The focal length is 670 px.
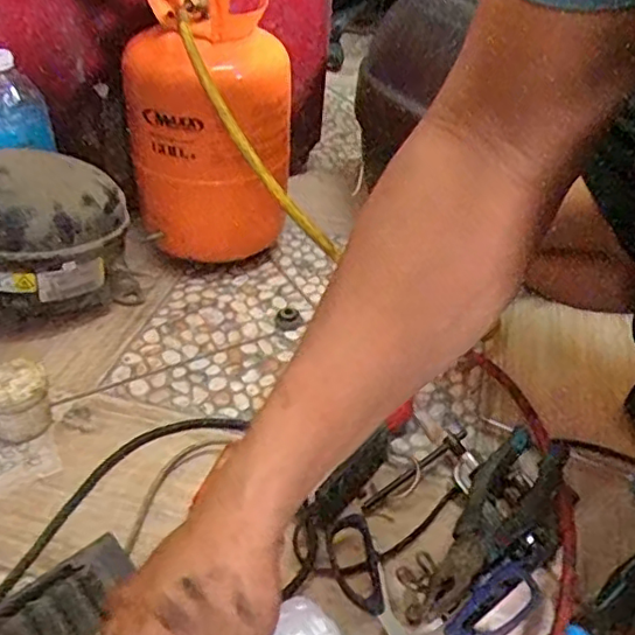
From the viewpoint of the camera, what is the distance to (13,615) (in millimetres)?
466

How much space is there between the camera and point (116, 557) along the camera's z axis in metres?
0.50

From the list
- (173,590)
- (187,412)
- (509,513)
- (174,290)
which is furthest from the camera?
(174,290)

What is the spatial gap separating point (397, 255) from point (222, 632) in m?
0.20

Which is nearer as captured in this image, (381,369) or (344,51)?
(381,369)

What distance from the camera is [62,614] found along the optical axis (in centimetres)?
47.0

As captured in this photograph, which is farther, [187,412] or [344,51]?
[344,51]

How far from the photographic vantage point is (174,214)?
2.462 ft

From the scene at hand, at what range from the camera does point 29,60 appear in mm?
718

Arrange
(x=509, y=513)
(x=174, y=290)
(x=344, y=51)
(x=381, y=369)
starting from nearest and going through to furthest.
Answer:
(x=381, y=369) → (x=509, y=513) → (x=174, y=290) → (x=344, y=51)

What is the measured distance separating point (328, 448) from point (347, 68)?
1.26 m

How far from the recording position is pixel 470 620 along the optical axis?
501mm

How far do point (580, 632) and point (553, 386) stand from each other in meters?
0.29

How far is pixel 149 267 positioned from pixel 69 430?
219 mm

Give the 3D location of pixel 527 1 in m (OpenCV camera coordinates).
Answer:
(0.097, -0.146, 0.303)

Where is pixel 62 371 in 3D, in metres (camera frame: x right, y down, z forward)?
(-0.259, 0.055, 0.687)

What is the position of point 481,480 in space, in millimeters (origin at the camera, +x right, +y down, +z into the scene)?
(141, 139, 582)

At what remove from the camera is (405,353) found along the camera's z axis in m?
0.35

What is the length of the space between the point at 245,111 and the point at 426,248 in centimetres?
39.6

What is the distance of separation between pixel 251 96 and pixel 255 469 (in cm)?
47.7

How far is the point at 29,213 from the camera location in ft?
2.10

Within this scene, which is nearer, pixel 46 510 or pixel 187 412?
pixel 46 510

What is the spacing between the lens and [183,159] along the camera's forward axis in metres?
0.71
